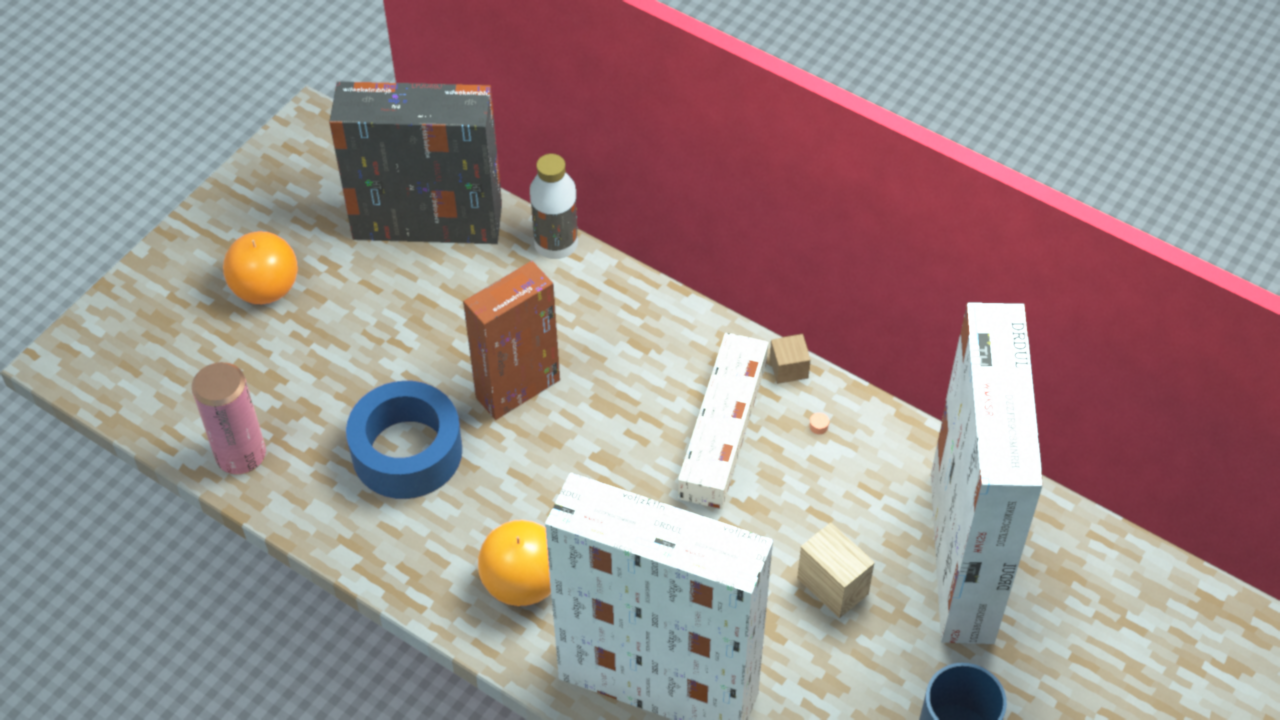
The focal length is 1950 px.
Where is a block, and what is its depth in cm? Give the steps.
Location: (835, 570)
Endpoints: (806, 542), (864, 597)
Apparent span = √((864 − 806)² + (597 − 542)²) = 80 px
True span ≈ 8.2 cm
Depth = focal length × true span ÷ apparent span = 1950 × 8.2 ÷ 80 = 199.9 cm
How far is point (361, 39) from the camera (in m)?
3.35
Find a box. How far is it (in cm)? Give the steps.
Location: (723, 421)
Endpoints: (700, 413), (746, 427)
Apparent span = √((746 − 700)² + (427 − 413)²) = 48 px
True span ≈ 5.0 cm
Depth = focal length × true span ÷ apparent span = 1950 × 5.0 ÷ 48 = 203.1 cm
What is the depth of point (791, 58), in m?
3.32
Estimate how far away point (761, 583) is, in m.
1.65
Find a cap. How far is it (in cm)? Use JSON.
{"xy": [819, 423], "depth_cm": 204.0}
